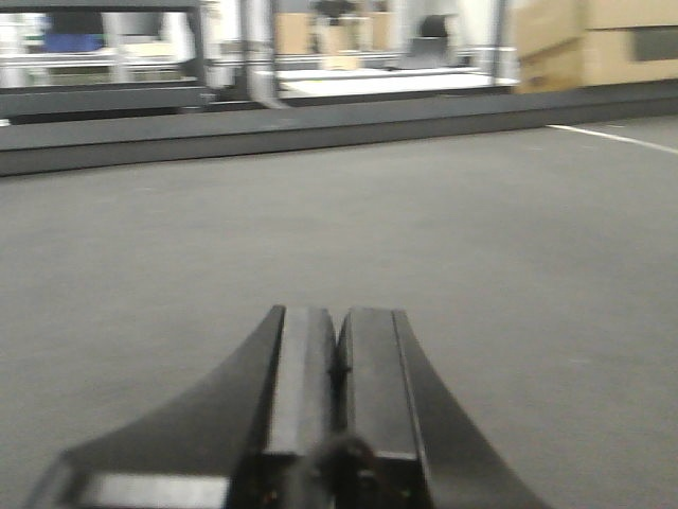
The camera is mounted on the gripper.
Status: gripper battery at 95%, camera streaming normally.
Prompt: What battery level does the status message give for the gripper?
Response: The gripper battery is at 95%.

Prompt: Which one is closer to the lens, the spot at pixel (478, 232) or point (460, 285), in this image?
Response: Point (460, 285)

Prompt: Now find how far point (460, 285) is from the spot at pixel (478, 232). Measure in inches. Roughly is fine.
Response: 6 inches

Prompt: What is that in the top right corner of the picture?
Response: Those are brown cardboard boxes.

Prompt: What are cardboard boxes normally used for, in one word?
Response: Storage

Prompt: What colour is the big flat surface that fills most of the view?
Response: Grey

Prompt: Quick one: depth of point (479, 378)? Measure in inches. Roughly is fine.
Response: 14 inches

